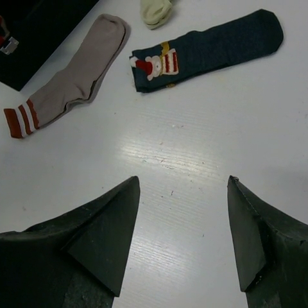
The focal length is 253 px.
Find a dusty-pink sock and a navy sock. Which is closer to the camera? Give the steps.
Dusty-pink sock: at (77, 80), depth ≈ 45.0 cm
Navy sock: at (212, 48), depth ≈ 40.2 cm
Depths: 40.2 < 45.0
Closer: navy sock
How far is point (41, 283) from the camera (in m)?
0.06
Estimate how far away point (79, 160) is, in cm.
42.2
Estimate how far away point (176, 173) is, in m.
0.38
